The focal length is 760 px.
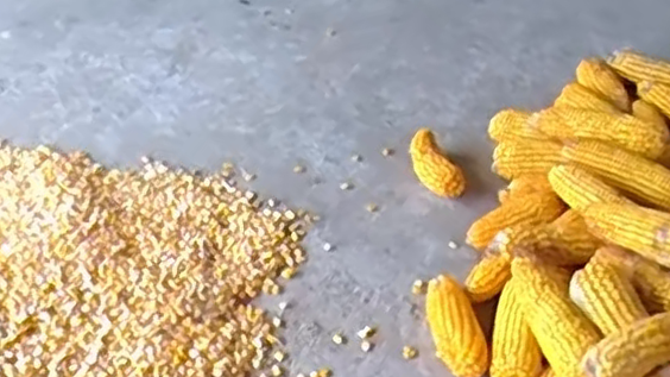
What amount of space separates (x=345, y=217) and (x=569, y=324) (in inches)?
13.80

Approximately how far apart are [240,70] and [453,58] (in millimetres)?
357

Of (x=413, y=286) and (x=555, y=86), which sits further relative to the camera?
(x=555, y=86)

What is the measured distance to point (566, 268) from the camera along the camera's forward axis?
0.874 meters

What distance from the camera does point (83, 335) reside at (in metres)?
0.872

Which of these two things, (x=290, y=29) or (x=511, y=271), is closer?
(x=511, y=271)

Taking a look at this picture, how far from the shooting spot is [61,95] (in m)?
1.243

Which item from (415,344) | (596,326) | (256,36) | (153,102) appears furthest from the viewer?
(256,36)

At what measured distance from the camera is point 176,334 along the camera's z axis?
0.869 meters

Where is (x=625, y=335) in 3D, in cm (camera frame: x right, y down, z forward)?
(26.8, 13.6, 70.5)

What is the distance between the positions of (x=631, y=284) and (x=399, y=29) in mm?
693

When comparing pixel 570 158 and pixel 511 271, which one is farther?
pixel 570 158

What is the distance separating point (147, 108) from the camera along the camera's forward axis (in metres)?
1.207

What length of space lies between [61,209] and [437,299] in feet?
1.691

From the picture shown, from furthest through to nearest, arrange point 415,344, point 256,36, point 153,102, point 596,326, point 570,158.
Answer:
point 256,36, point 153,102, point 570,158, point 415,344, point 596,326

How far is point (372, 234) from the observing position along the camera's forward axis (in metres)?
0.993

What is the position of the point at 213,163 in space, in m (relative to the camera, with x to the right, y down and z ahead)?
(-0.177, -0.036, 1.103)

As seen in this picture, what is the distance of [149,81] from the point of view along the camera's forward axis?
1256mm

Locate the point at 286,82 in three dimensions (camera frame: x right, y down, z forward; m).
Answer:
(-0.079, -0.173, 1.239)

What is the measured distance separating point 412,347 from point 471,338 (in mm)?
77

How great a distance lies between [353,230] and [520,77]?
43.4 centimetres

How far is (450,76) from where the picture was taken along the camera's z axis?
1.242 metres

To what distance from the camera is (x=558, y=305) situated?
0.783 meters
